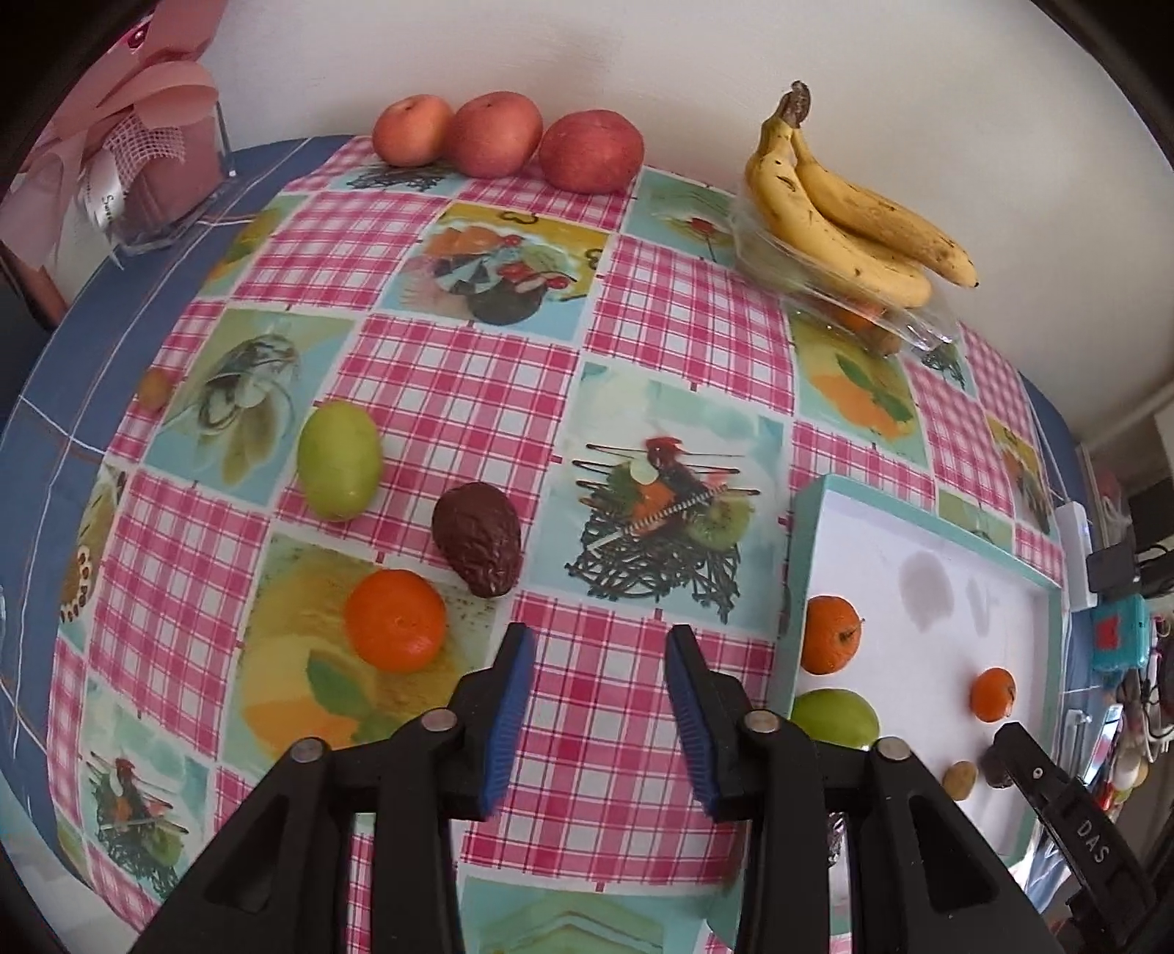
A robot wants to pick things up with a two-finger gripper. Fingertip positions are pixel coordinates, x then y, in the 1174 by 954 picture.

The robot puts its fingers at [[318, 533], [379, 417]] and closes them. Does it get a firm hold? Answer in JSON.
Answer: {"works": true}

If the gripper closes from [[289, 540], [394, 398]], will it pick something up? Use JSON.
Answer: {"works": true}

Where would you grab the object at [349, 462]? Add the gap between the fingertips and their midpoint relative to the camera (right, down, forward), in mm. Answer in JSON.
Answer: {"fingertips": [[298, 505], [401, 437]], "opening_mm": 56, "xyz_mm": [-108, -20, 176]}

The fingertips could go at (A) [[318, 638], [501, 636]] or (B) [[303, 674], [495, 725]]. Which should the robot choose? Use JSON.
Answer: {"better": "A", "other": "misses"}

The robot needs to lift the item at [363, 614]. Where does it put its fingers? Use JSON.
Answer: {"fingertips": [[393, 705], [407, 543]]}

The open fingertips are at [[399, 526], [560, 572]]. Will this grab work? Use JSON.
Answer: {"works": true}

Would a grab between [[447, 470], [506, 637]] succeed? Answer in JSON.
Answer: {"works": true}

